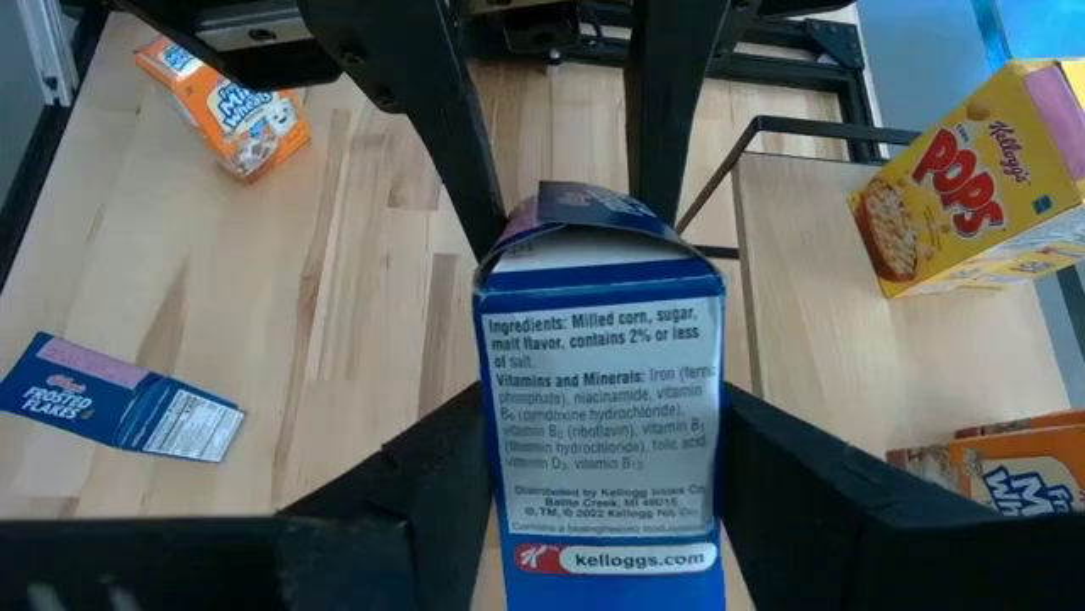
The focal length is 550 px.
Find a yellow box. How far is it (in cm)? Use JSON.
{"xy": [970, 211], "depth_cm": 27.3}
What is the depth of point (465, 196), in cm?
12.7
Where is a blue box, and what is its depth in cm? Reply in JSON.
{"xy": [70, 387], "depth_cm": 28.2}
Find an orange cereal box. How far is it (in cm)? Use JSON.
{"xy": [250, 126], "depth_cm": 42.4}
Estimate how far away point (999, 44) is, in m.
1.907
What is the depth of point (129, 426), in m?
0.285
